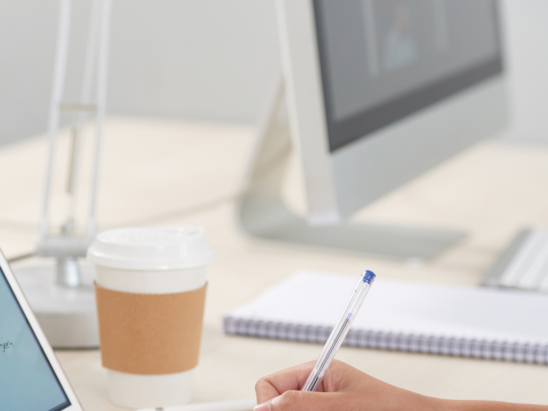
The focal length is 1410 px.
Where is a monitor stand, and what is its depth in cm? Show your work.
Pixel: (296, 229)
Endpoints: (251, 169), (429, 258)
Apparent size = √((429 - 251)² + (258 - 169)²) = 199 px
Real size ≈ 20.3 cm
Distance from the camera = focal length · real size / apparent size = 1410 · 20.3 / 199 = 143.8 cm
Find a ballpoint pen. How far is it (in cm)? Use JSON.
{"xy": [327, 356], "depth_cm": 85.9}
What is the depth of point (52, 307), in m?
1.07
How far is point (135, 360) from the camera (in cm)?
94.0
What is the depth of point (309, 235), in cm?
141.3
